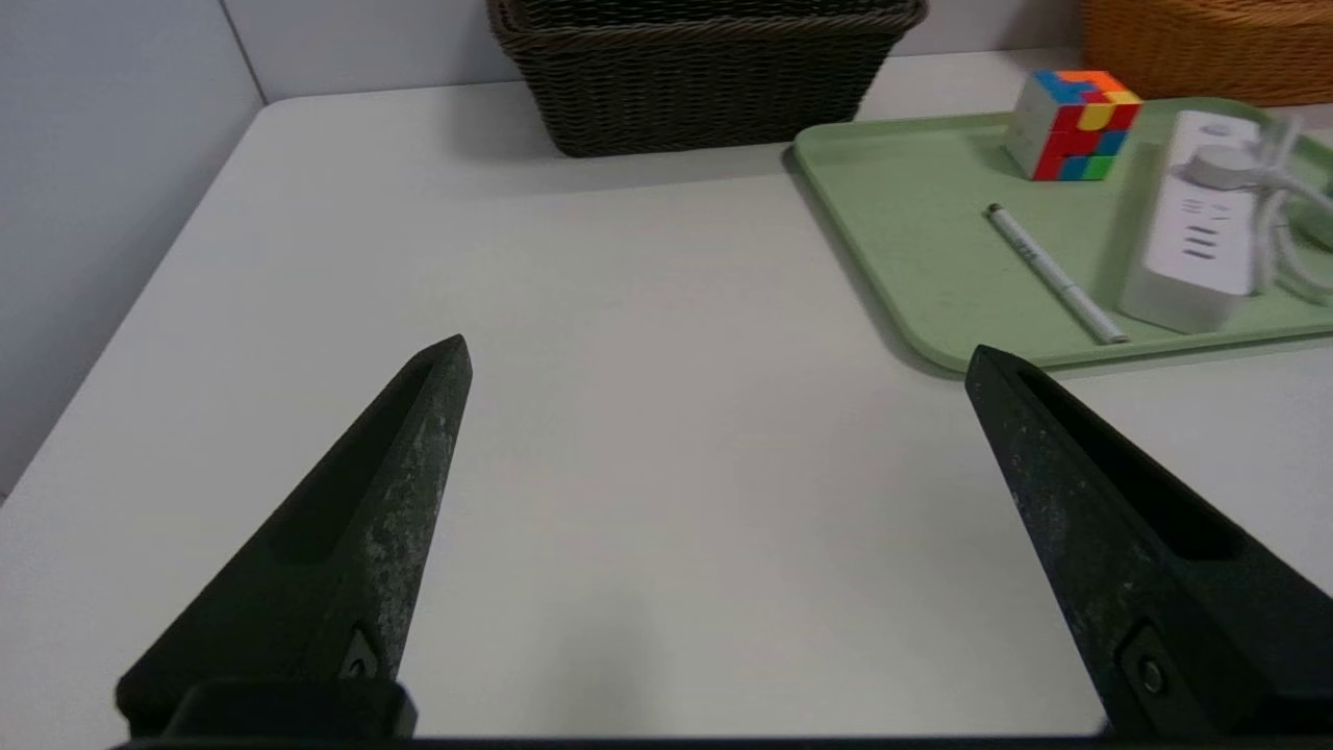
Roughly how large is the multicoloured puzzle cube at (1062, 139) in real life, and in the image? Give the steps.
Physical size ≈ 8.0 cm
Edge pixels: (1043, 180), (1095, 71)
Size in the image = √((1095 − 1043)² + (180 − 71)²) = 121 px
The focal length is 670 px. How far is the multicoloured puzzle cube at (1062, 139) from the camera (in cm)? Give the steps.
Depth = focal length × physical size ÷ size in the image = 670 × 8.0 ÷ 121 = 44.3 cm
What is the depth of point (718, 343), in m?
0.353
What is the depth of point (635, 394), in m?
0.329
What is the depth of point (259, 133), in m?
0.548
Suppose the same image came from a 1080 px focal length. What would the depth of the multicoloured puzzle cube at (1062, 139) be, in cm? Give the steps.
Depth = focal length × physical size ÷ size in the image = 1080 × 8.0 ÷ 121 = 71.4 cm
